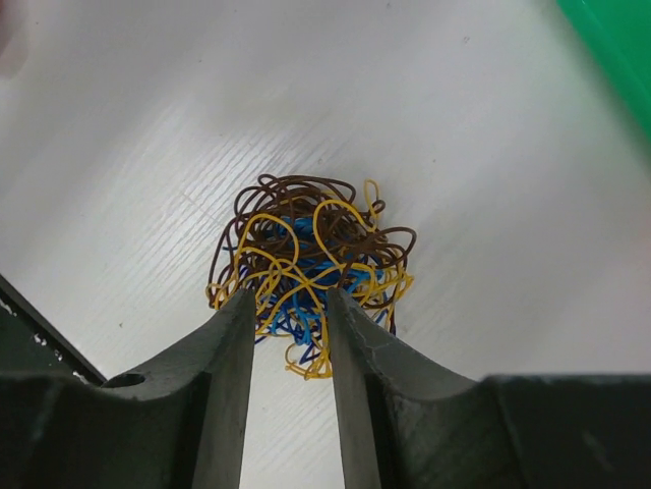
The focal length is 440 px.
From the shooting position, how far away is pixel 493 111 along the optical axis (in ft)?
0.763

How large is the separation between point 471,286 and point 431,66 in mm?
118

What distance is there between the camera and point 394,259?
0.208 metres

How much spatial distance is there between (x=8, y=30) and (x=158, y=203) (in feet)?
0.444

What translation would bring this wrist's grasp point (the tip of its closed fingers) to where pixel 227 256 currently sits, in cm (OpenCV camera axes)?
(-4.4, -1.1, 9.9)

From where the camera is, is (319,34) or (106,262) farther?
(106,262)

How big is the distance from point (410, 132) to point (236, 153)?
9.5 centimetres

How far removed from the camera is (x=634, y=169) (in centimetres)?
23.2

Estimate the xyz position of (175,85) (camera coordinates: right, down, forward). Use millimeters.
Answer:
(-85, -89, 241)

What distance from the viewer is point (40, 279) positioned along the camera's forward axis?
258mm

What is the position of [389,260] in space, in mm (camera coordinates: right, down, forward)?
(29, 7, 208)

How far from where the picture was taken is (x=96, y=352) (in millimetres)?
261

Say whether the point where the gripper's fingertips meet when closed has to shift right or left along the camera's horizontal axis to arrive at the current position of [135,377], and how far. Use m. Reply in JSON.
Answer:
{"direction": "left", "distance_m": 0.020}

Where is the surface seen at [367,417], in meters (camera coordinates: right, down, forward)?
(0.006, 0.027, 0.069)

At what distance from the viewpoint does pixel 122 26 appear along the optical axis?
239mm

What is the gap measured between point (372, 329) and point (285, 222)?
111mm

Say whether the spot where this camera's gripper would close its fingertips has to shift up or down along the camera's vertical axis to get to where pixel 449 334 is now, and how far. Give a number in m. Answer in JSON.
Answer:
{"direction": "down", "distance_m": 0.032}

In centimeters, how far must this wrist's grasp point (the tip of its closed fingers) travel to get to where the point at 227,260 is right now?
10.9

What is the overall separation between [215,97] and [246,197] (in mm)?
58

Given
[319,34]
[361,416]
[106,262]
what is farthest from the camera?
[106,262]

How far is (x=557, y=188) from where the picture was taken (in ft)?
0.770

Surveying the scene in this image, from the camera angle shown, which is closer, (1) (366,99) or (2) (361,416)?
(2) (361,416)

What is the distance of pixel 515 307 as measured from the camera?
24.2cm

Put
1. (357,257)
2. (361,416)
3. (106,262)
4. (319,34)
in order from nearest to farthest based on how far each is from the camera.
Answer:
(361,416) → (357,257) → (319,34) → (106,262)

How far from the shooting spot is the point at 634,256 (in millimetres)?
236

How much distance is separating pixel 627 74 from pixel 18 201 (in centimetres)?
32.5

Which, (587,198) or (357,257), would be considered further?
(587,198)
